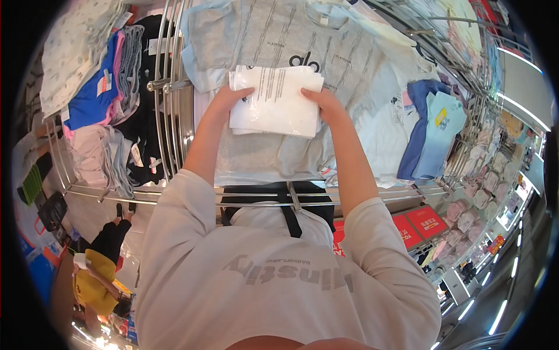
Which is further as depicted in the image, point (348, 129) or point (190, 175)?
point (348, 129)

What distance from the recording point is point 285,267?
0.263 m

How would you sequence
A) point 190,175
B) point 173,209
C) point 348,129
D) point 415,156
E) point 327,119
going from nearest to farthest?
1. point 173,209
2. point 190,175
3. point 348,129
4. point 327,119
5. point 415,156

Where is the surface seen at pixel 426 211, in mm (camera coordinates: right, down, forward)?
(2155, 613, 2038)

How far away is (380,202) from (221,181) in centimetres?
52.3

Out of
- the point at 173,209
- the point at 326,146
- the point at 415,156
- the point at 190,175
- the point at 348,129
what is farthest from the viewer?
the point at 415,156

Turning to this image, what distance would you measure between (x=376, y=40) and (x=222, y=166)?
25.64 inches

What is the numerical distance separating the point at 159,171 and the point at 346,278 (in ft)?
1.831

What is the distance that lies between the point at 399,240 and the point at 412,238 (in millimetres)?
1989

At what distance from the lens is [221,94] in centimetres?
38.6

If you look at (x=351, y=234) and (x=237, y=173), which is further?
(x=237, y=173)

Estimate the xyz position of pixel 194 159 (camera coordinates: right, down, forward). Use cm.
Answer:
(-19.0, -2.4, 34.1)

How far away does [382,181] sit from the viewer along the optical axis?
0.761 m

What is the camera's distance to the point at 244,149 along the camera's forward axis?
0.570 metres

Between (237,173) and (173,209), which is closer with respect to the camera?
(173,209)

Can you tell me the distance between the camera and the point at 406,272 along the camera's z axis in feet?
0.632

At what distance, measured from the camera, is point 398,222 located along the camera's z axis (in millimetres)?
1831

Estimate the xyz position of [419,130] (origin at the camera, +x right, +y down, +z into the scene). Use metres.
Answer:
(0.605, -0.186, 0.624)

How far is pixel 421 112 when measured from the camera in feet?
1.843

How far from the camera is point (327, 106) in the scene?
1.395ft

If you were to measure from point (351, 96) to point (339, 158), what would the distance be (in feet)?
0.742

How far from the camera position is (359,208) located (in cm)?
34.8

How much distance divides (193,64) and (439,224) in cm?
319.0
